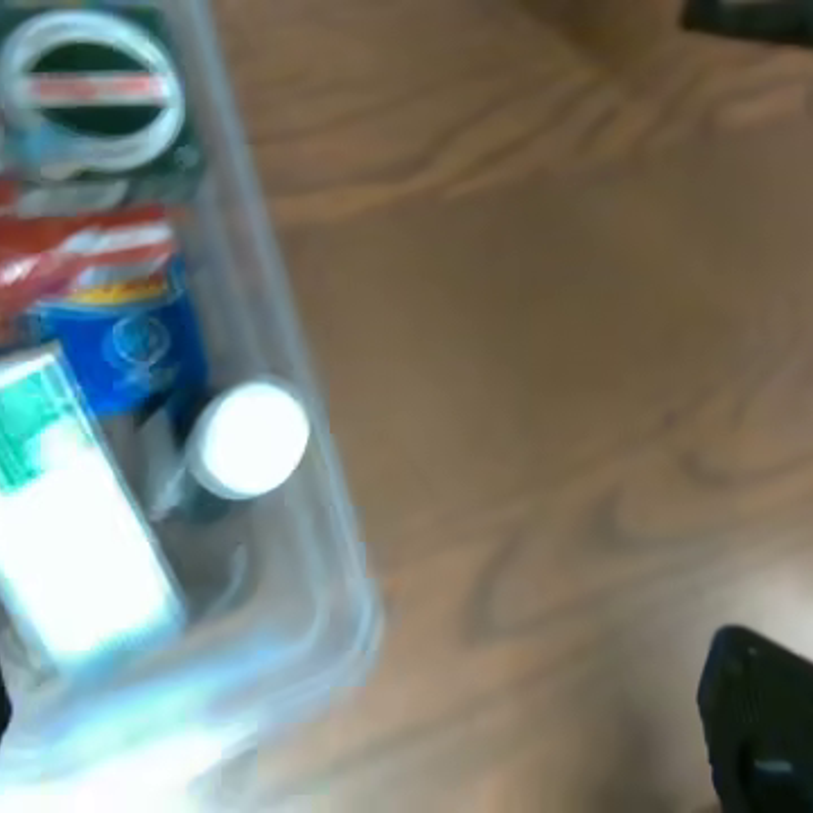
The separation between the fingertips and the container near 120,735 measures 24.0 cm.
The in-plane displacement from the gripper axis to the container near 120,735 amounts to 8.6 cm left and 17.7 cm down.
